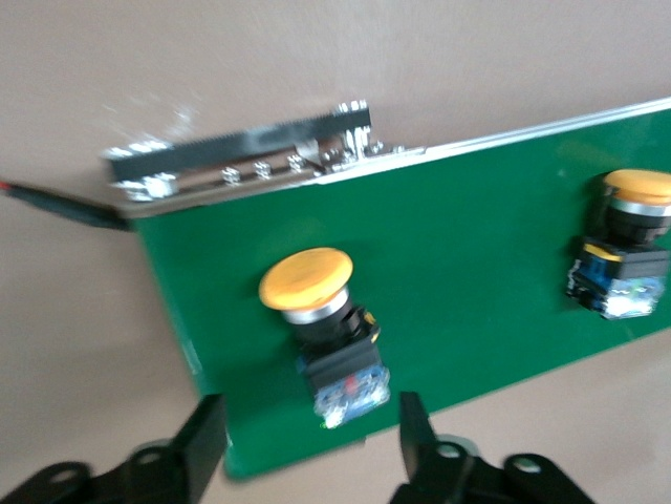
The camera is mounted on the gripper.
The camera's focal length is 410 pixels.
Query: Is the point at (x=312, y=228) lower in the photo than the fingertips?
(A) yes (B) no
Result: B
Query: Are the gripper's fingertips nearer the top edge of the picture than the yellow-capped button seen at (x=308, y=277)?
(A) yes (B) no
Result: B
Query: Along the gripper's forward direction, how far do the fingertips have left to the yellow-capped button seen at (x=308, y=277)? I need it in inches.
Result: 0.9 in
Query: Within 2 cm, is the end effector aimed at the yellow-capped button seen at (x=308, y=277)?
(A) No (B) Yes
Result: A
